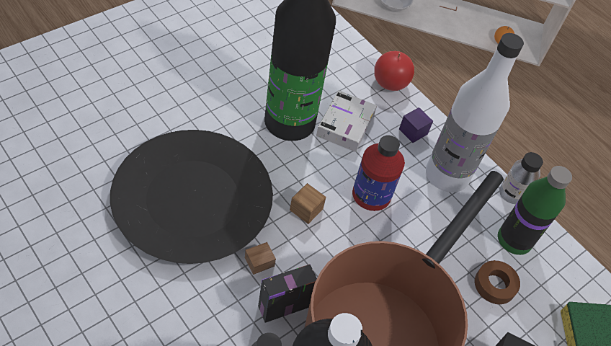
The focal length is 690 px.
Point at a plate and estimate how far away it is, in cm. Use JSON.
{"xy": [191, 196], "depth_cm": 106.3}
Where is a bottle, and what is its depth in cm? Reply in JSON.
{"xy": [378, 174], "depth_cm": 101.6}
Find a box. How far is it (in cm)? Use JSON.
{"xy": [286, 293], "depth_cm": 90.5}
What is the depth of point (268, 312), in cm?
93.4
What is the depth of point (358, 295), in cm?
99.8
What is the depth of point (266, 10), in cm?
133.4
